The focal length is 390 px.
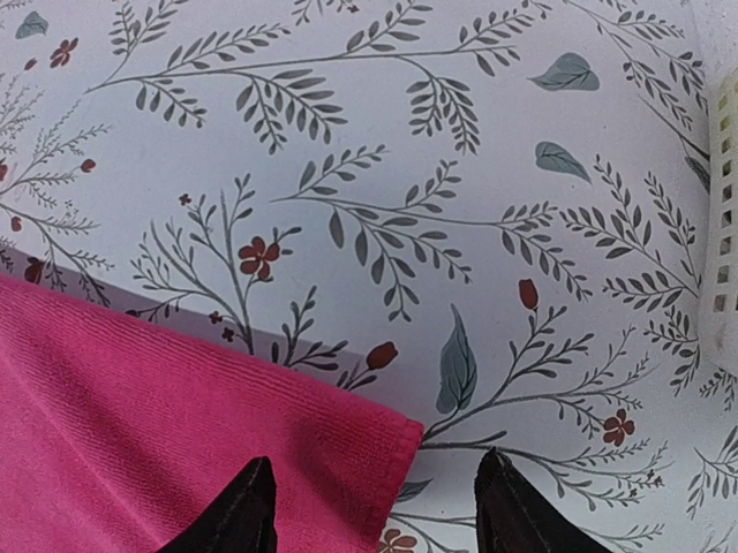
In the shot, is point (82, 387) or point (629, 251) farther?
point (629, 251)

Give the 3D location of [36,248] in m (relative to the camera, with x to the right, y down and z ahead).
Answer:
(-0.130, -0.010, 0.114)

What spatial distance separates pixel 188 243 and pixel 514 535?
0.120 m

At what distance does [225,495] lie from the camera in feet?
0.234

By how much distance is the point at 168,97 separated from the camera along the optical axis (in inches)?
4.70

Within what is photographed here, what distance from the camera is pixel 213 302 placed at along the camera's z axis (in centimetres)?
11.5

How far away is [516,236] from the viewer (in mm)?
119

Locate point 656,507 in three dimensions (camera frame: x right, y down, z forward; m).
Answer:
(0.119, 0.097, 0.113)

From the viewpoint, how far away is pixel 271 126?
4.70 inches

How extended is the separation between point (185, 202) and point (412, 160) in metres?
0.074

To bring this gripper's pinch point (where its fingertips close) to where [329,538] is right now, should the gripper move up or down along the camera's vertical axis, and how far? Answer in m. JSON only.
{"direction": "down", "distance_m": 0.031}

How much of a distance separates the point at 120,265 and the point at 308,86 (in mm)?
88

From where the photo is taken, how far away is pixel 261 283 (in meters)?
0.116

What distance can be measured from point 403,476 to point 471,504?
0.030m

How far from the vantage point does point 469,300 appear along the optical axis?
0.384 feet

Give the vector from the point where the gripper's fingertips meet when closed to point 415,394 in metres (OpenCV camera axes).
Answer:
(0.012, -0.016, 0.021)

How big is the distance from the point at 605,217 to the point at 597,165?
19 mm

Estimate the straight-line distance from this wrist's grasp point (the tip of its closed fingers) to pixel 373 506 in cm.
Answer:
2.1

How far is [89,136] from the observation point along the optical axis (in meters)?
0.118

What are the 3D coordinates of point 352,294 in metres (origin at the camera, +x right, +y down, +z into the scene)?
(-0.006, 0.006, 0.116)

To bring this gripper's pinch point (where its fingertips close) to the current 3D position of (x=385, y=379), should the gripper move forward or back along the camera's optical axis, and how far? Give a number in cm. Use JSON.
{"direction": "forward", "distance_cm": 2.1}

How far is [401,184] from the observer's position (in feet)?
0.391

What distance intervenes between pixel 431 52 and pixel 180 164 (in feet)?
0.312

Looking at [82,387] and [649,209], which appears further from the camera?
[649,209]
